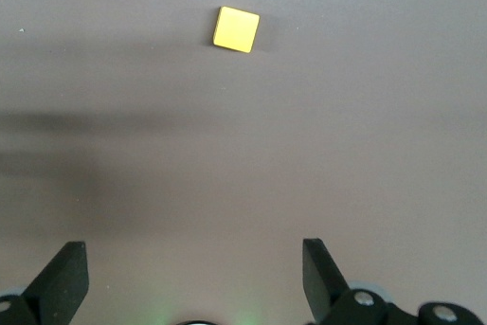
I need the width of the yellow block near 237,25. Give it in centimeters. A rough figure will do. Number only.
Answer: 5
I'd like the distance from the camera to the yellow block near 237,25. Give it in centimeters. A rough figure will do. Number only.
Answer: 48
